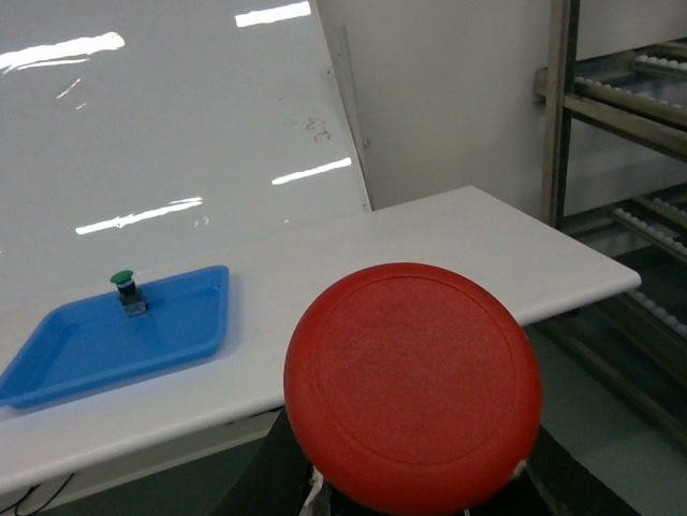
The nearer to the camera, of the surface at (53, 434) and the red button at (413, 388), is the red button at (413, 388).
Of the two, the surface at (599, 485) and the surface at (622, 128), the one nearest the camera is the surface at (599, 485).
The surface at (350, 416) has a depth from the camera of 6.3 cm.
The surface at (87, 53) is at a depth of 87.5 cm.
